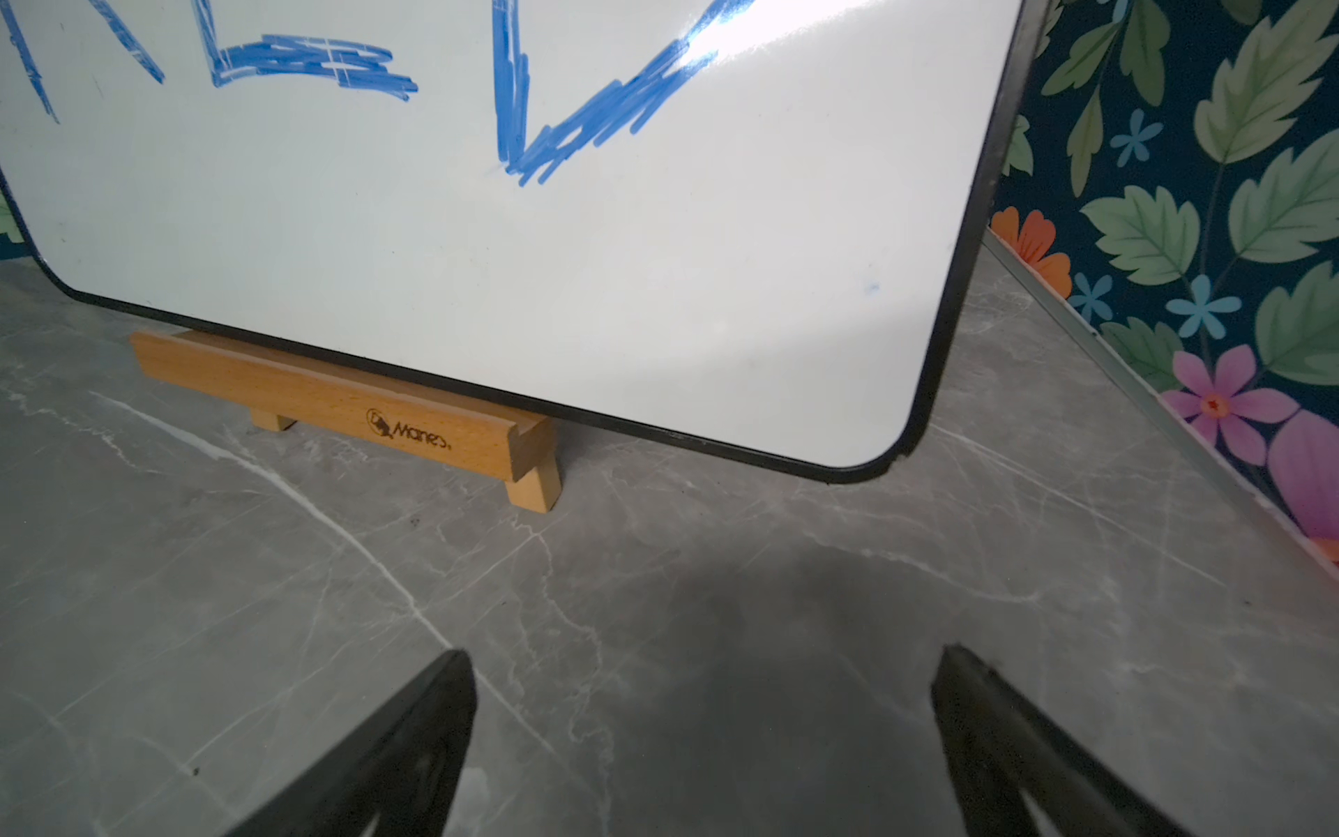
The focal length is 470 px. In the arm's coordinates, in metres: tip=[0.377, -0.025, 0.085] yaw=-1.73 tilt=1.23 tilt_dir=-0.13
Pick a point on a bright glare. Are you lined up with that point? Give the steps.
Bright glare: at (769, 27)
Going straight down, the gripper lands at: (709, 752)
Error right in the image ≈ 0.024 m
Error up in the image ≈ 0.110 m
Image right, in the arm's axes = (cos(yaw), sin(yaw)) = (cos(-1.73), sin(-1.73)) = (-0.159, -0.987)
Image up, in the arm's axes = (-sin(yaw), cos(yaw)) = (0.987, -0.159)
Move = error right × image right + error up × image up = 0.024 × (-0.159, -0.987) + 0.110 × (0.987, -0.159) = (0.105, -0.041) m
Target = tip + move = (0.377, -0.025) + (0.105, -0.041) = (0.482, -0.066) m
Distance to move = √(0.105² + (-0.041)²) = 0.113 m
Lined up (within 0.02 m)? 0.113 ≥ 0.02, so no
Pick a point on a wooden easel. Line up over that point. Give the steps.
Wooden easel: at (471, 434)
Going straight down, the gripper lands at: (709, 752)
Error right in the image ≈ -0.078 m
Error up in the image ≈ 0.077 m
Image right, in the arm's axes = (cos(yaw), sin(yaw)) = (cos(-1.73), sin(-1.73)) = (-0.159, -0.987)
Image up, in the arm's axes = (-sin(yaw), cos(yaw)) = (0.987, -0.159)
Move = error right × image right + error up × image up = -0.078 × (-0.159, -0.987) + 0.077 × (0.987, -0.159) = (0.088, 0.065) m
Target = tip + move = (0.377, -0.025) + (0.088, 0.065) = (0.465, 0.040) m
Distance to move = √(0.088² + 0.065²) = 0.109 m
Lined up already (within 0.02 m)? 0.109 ≥ 0.02, so no
